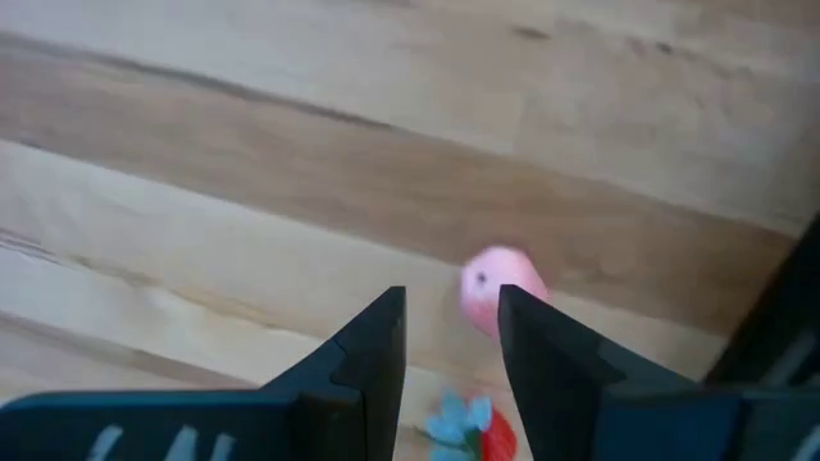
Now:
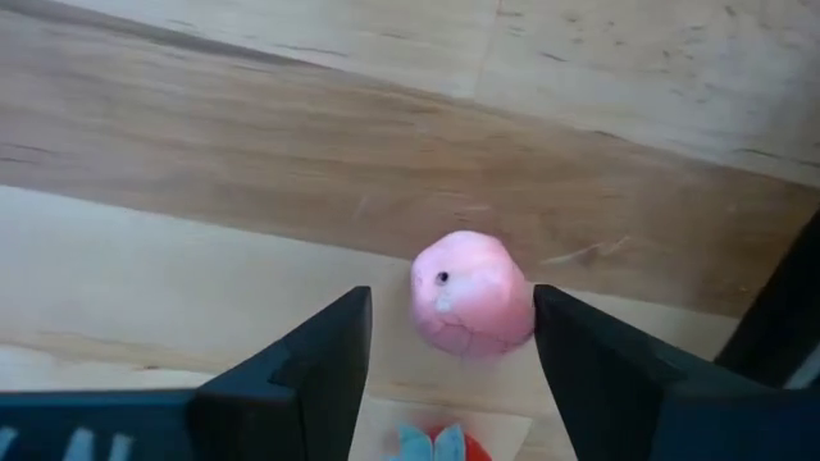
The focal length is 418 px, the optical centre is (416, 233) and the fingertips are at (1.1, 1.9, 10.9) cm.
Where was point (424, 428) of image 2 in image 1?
[461, 395]
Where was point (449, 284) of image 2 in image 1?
[486, 285]
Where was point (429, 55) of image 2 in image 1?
[480, 124]
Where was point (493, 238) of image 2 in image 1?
[521, 253]
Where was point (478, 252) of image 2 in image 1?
[509, 263]
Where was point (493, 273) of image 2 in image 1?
[516, 276]
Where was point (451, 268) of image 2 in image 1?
[488, 273]
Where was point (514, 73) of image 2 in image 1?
[540, 138]
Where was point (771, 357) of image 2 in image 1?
[738, 370]
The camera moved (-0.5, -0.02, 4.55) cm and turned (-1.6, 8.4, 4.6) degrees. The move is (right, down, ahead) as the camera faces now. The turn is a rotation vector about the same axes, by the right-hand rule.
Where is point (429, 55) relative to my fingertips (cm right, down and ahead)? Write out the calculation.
Same point in image 1: (480, 124)
Lens distortion: small
With the camera's turn undone = (480, 124) rotated by (1.6, -8.4, -4.6) degrees = (409, 110)
Disparity in y = 110 - 55 = 55 px
Pixels from centre = 110 - 233 = -123 px
Depth = (focal length × move down - pixels from centre × move ahead) / disparity = (418 × (-0.02) - (-123) × 4.55) / 55 = (-8.36 - (-559.65)) / 55 = 551.29 / 55 = 10.0 cm
Right of the camera = (x - centre x) × depth / focal length = (429 - 416) × 10.0 / 418 = 0.3 cm
Down from the camera = (y - centre y) × depth / focal length = (55 - 233) × 10.0 / 418 = -4.3 cm
Offset = (right, down, depth) - fingertips = (0.3, -4.3, 10.0) - (1.1, 1.9, 10.9) = (-0.8, -6.2, -0.9) cm
Is that point where the fingertips would close? no
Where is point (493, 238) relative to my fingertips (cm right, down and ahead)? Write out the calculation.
Same point in image 1: (521, 253)
Lens distortion: small
With the camera's turn undone = (521, 253) rotated by (1.6, -8.4, -4.6) degrees = (458, 235)
Disparity in x = 458 - 493 = -35 px
Pixels from centre = 458 - 416 = 42 px
Depth = (focal length × move right - pixels from centre × move ahead) / disparity = (418 × (-0.5) - 42 × 4.55) / (-35) = (-209 - 191.1) / (-35) = -400.1 / (-35) = 11.4 cm
Right of the camera = (x - centre x) × depth / focal length = (493 - 416) × 11.4 / 418 = 2.1 cm
Down from the camera = (y - centre y) × depth / focal length = (238 - 233) × 11.4 / 418 = 0.1 cm
Offset = (right, down, depth) - fingertips = (2.1, 0.1, 11.4) - (1.1, 1.9, 10.9) = (1.0, -1.8, 0.5) cm
Is that point where the fingertips would close? maybe
